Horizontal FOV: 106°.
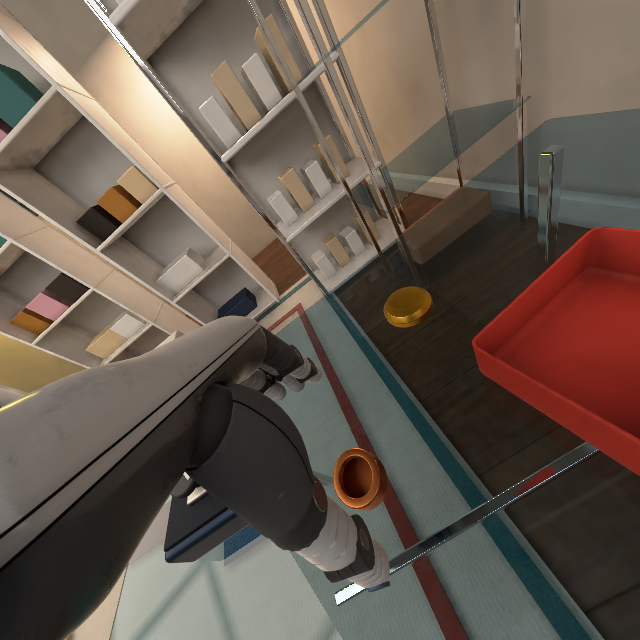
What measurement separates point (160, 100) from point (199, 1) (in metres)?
1.595

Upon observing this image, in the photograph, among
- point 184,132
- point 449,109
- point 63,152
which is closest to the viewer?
point 449,109

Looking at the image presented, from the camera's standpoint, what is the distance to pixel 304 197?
55.09 inches

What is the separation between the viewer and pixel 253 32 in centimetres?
115.1

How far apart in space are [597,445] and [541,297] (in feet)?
0.426

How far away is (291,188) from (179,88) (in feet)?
2.254

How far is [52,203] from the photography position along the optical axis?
139.2 cm

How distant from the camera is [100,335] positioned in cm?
206.5

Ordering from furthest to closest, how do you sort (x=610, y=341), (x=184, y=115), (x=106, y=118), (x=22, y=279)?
(x=22, y=279), (x=106, y=118), (x=184, y=115), (x=610, y=341)

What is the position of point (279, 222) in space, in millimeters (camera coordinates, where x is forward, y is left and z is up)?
(1636, 278, 670)

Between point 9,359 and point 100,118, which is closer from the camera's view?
point 100,118

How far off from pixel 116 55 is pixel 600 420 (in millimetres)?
3440

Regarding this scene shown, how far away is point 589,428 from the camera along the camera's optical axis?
0.530 ft

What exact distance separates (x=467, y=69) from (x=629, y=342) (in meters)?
1.446

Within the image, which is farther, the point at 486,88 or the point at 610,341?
the point at 486,88

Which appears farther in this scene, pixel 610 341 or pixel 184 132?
pixel 184 132

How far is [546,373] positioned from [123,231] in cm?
212.2

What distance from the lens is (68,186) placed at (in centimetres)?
152.8

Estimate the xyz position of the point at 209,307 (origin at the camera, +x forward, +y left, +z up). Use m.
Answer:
(2.174, 1.009, 0.114)

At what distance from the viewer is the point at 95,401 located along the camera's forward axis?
0.213ft

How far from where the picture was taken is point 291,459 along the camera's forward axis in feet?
0.333

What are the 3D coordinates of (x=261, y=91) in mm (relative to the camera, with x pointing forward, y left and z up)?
(1098, 270, 1054)

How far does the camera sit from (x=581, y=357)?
0.209 meters
